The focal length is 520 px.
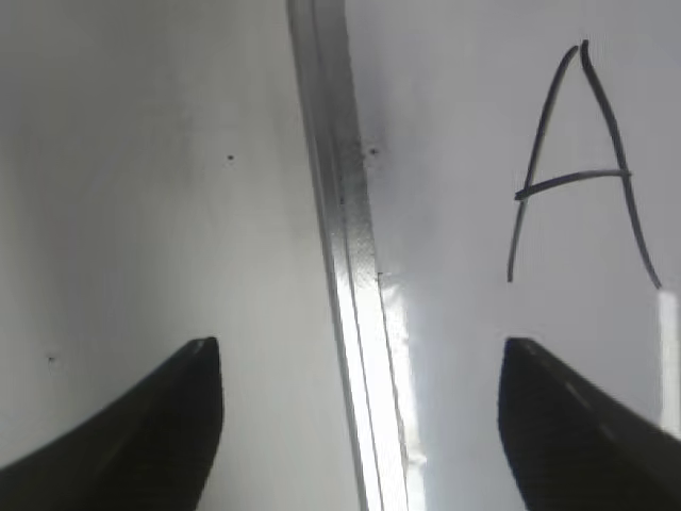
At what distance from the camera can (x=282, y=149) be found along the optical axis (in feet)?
0.642

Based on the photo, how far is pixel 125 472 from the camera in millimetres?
76

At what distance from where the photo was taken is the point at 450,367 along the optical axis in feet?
0.681

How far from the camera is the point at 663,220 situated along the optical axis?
0.674 feet

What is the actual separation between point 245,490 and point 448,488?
0.272 feet

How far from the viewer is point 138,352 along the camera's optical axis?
203mm

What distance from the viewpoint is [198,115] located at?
0.191m

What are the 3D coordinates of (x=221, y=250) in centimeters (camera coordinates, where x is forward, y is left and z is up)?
(19.9, 4.5, -0.5)

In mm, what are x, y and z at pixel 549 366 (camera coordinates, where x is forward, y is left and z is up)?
(104, -41, -25)

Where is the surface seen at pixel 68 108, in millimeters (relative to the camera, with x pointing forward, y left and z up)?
(188, 97, 46)

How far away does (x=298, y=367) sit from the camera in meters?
0.209

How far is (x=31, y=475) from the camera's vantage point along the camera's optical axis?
0.070 meters

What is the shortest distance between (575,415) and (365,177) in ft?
0.401

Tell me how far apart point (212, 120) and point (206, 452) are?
4.75 inches

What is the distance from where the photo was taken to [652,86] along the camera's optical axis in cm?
19.7

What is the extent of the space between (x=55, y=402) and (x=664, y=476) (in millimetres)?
205

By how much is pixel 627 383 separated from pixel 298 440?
0.445 ft
